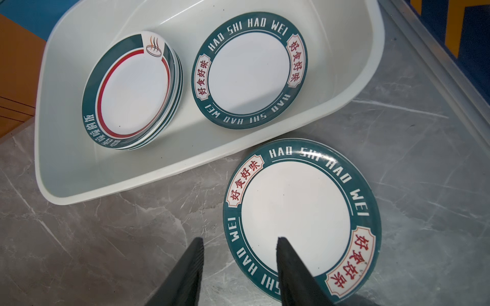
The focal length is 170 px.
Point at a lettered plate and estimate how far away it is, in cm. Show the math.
Position in the image: (128, 93)
Edge pixels: (86, 131), (171, 50)
Span in pixels = √((171 - 86)² + (131 - 50)²) = 117 px
Actual span ≈ 19.6 cm
Depth = focal length × actual span / span in pixels = 170 × 19.6 / 117 = 28.5 cm
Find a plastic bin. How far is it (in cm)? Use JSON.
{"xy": [82, 171], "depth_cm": 29.1}
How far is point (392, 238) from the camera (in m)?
0.195
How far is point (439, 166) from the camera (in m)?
0.194
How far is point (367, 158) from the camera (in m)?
0.216
